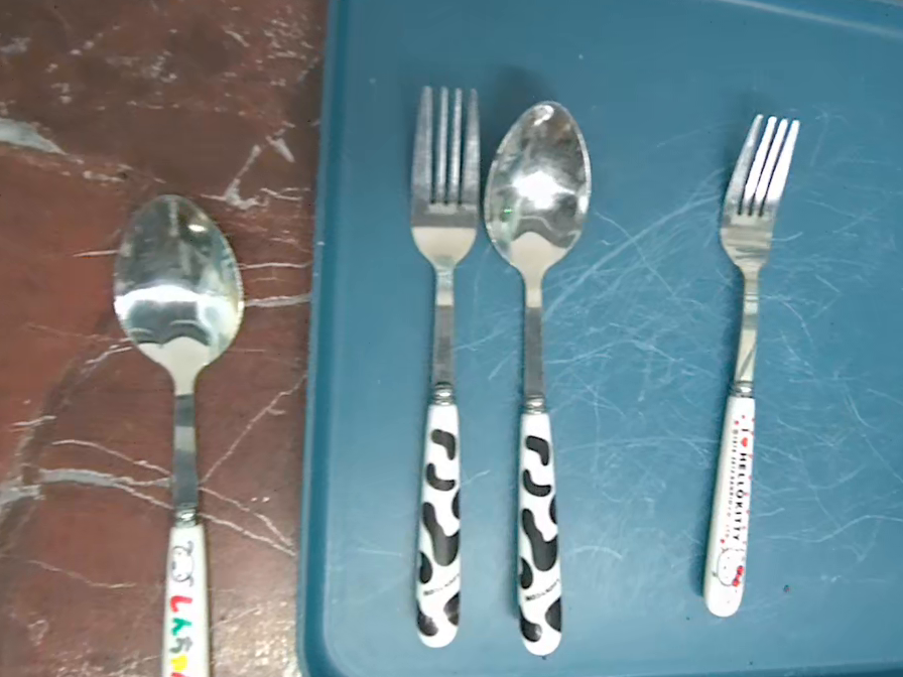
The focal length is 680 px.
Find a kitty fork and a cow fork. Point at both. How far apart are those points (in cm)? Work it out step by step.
Kitty fork: pixel (746, 364), depth ≈ 26.3 cm
Cow fork: pixel (440, 377), depth ≈ 23.7 cm
Gap in the image plane ≈ 11.7 cm
Depth gap = 26.3 - 23.7 = 2.6 cm
Distance = √(gap in the image plane² + depth gap²) = √(11.7² + 2.6²) = 12.0 cm
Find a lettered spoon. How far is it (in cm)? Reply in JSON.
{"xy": [184, 459], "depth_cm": 22.6}
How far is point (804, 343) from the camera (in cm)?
27.7
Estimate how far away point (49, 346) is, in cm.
21.8
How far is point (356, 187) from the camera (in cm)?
23.2
